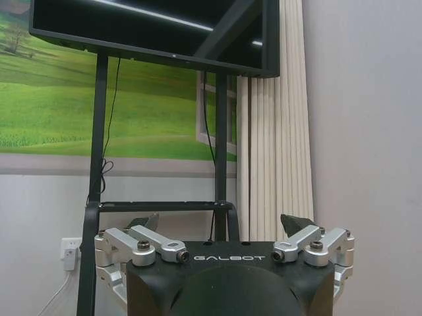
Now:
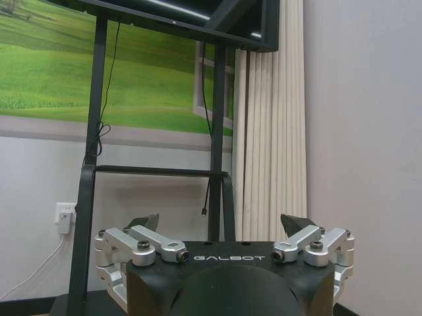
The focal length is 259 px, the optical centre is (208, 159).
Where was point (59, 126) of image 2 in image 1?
[63, 161]
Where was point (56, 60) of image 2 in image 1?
[59, 95]
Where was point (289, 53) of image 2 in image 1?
[291, 76]
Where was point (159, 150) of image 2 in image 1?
[163, 179]
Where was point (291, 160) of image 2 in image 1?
[297, 184]
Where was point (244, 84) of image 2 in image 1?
[246, 110]
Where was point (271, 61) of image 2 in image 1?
[273, 86]
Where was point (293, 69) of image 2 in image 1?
[296, 92]
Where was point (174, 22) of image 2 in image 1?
[174, 56]
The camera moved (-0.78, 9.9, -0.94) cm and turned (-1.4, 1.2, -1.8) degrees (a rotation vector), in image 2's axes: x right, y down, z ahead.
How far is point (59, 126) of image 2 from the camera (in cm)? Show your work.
In image 1: (63, 161)
Lens distortion: small
Corrected for the turn = (63, 161) rotated by (1.4, -1.2, 1.8) degrees = (56, 150)
Disparity in y = 150 − 126 = 24 px
Pixels from centre = 150 − 159 = -9 px
Depth = (focal length × move down − pixels from centre × move ahead) ÷ disparity = (259 × 9.9 − (-9) × (-0.94)) ÷ 24 = (2564.1 − 8.46) ÷ 24 = 2555.64 ÷ 24 = 106.5 cm
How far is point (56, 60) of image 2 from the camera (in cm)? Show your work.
In image 1: (59, 95)
Lens distortion: small
Corrected for the turn = (59, 95) rotated by (1.4, -1.2, 1.8) degrees = (53, 83)
Disparity in y = 83 − 60 = 23 px
Pixels from centre = 83 − 159 = -76 px
Depth = (focal length × move down − pixels from centre × move ahead) ÷ disparity = (259 × 9.9 − (-76) × (-0.94)) ÷ 23 = (2564.1 − 71.44) ÷ 23 = 2492.66 ÷ 23 = 108.4 cm
